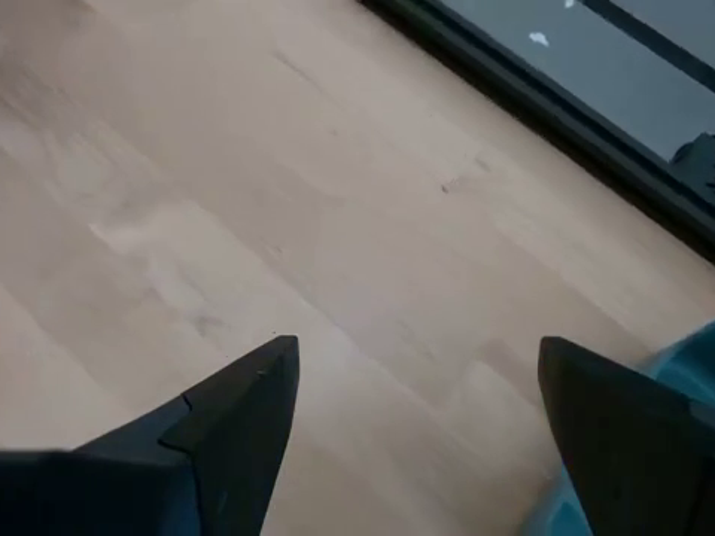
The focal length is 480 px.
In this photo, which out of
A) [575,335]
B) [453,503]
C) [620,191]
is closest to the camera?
[453,503]

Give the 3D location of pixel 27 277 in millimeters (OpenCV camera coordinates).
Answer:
(-163, 5, 242)

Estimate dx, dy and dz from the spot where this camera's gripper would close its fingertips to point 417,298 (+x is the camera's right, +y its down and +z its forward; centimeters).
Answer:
(1.6, -0.3, 13.4)

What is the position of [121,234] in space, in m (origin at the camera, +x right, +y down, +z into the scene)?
(-0.120, -0.017, 0.250)

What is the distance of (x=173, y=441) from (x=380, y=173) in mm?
217

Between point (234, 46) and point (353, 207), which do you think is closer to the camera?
point (353, 207)

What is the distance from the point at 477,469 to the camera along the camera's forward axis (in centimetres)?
21.8

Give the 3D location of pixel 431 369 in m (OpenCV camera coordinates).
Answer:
(0.036, 0.049, 0.231)

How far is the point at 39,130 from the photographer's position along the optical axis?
0.875 ft

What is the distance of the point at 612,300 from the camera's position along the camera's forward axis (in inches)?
9.57

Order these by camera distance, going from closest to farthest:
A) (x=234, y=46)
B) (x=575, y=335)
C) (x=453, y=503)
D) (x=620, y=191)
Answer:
(x=453, y=503), (x=575, y=335), (x=620, y=191), (x=234, y=46)

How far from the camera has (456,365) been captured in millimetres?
232

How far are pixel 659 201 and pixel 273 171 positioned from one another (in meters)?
0.21

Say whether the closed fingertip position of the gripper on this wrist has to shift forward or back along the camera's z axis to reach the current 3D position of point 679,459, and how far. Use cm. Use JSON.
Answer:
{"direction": "back", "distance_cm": 4.7}

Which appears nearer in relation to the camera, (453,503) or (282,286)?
(453,503)

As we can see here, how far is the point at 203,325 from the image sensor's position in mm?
236

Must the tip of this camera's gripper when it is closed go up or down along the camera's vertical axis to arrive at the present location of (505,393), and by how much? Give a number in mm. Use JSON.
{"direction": "down", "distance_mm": 42}

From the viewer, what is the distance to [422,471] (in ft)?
0.71

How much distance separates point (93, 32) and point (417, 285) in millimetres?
241

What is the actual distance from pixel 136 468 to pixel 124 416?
0.20 meters

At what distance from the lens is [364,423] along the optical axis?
224 millimetres

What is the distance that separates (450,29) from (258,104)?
4.65 inches

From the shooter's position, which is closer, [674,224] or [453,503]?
[453,503]

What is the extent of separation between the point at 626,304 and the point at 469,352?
0.09m

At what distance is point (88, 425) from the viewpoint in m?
0.22

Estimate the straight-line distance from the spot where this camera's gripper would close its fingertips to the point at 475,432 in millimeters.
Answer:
134

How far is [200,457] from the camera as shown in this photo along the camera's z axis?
0.203ft
